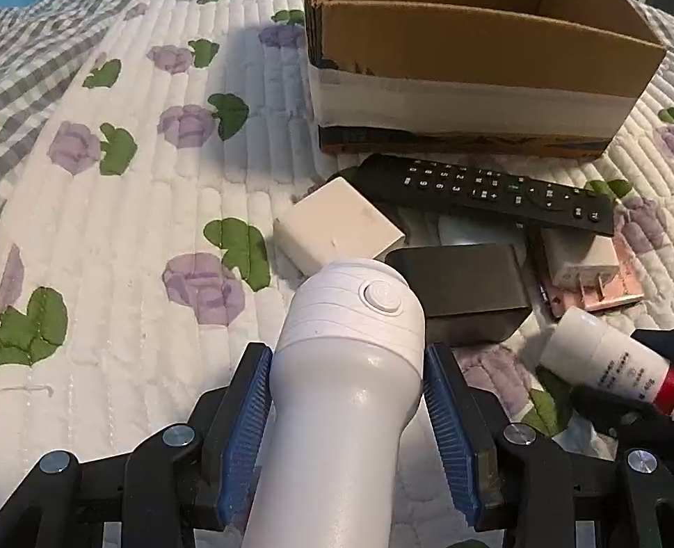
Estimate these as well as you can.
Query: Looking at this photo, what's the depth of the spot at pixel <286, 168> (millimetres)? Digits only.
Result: 258
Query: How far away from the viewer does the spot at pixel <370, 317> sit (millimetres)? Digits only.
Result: 106
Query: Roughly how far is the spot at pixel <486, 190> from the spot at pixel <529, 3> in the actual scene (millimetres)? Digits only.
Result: 252
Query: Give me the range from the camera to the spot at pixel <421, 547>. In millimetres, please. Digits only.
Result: 137
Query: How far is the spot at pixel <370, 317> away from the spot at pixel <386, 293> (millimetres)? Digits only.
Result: 10
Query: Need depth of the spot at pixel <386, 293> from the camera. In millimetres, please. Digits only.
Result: 113
